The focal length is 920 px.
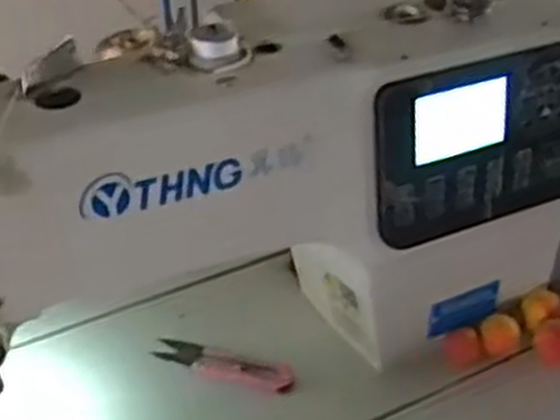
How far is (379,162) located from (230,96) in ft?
0.301

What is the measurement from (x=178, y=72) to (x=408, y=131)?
0.127 meters

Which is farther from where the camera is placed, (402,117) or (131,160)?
(402,117)

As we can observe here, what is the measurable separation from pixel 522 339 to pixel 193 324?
22.9 cm

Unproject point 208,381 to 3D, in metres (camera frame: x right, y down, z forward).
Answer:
(-0.046, 0.112, 0.604)

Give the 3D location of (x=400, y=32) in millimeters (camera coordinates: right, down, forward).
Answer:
(67, -99, 512)

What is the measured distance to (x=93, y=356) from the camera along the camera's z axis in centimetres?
62.6

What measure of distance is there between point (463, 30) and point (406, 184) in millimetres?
93

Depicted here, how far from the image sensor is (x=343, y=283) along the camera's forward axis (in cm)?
57.8

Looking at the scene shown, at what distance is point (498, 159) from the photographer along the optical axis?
0.534 metres

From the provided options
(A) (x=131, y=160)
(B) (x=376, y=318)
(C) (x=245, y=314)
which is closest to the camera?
(A) (x=131, y=160)

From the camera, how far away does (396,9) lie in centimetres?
53.7

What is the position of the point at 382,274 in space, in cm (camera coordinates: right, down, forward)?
(6.1, 3.8, 54.4)

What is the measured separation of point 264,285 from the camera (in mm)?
660

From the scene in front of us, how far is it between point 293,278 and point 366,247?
0.476 ft

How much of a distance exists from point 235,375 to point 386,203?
0.167 m

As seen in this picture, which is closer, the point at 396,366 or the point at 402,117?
the point at 402,117

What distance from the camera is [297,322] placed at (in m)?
0.649

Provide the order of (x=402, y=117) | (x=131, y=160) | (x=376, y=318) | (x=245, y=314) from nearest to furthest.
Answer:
(x=131, y=160) < (x=402, y=117) < (x=376, y=318) < (x=245, y=314)

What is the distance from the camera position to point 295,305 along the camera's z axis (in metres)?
0.654

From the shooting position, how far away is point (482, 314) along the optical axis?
23.84 inches

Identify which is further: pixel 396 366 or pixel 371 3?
pixel 396 366

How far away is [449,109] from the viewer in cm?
50.1
